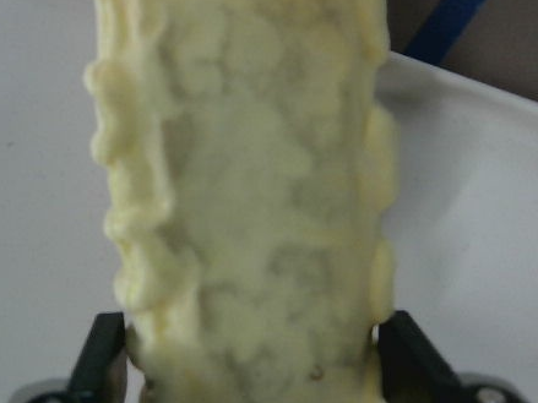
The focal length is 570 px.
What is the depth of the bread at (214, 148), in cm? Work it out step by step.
Real size ~ 6.8 cm
Opposite edges: (93, 156), (394, 138)
Size in pixels = sqrt((394 - 93)**2 + (156 - 138)**2) = 302 px
Depth = focal length * real size / size in pixels = 570 * 6.8 / 302 = 12.8 cm
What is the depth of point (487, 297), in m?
0.161
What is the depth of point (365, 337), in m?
0.130
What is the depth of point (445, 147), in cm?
15.9
